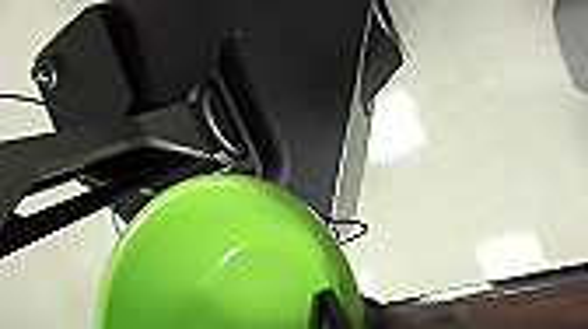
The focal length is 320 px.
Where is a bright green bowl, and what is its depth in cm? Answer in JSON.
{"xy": [218, 264], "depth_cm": 20.2}
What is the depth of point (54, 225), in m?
0.287
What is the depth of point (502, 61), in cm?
64.1
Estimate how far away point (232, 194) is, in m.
0.176
